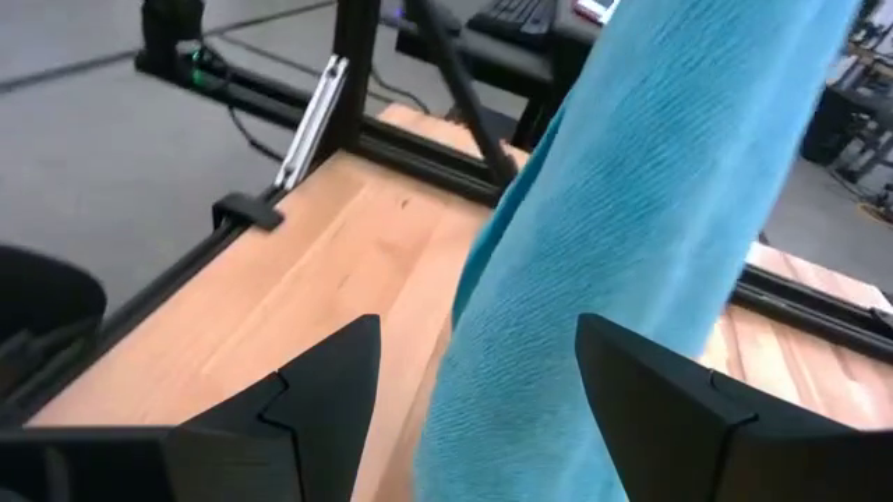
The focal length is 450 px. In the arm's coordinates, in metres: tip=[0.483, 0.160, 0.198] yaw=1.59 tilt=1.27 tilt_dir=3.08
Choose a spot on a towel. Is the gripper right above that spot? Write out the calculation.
Towel: pixel (656, 209)
Spot straight below the gripper: below the picture
Error right in the picture ≈ 0.045 m
Error up in the picture ≈ 0.032 m
Picture right, in the arm's axes = (cos(yaw), sin(yaw)) = (cos(1.59), sin(1.59)) = (-0.019, 1.000)
Picture up, in the arm's axes = (-sin(yaw), cos(yaw)) = (-1.000, -0.019)
Move = error right × picture right + error up × picture up = 0.045 × (-0.019, 1.000) + 0.032 × (-1.000, -0.019) = (-0.033, 0.044) m
Target = tip + move = (0.483, 0.160) + (-0.033, 0.044) = (0.450, 0.204) m
Length of the move = √((-0.033)² + 0.044²) = 0.055 m
Lined up (within 0.02 m)? 0.055 ≥ 0.02, so no
